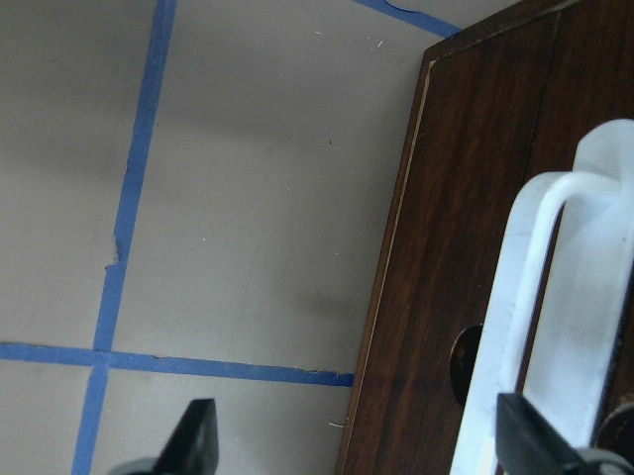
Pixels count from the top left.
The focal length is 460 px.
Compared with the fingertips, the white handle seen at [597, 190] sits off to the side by 0.077 m to the right.
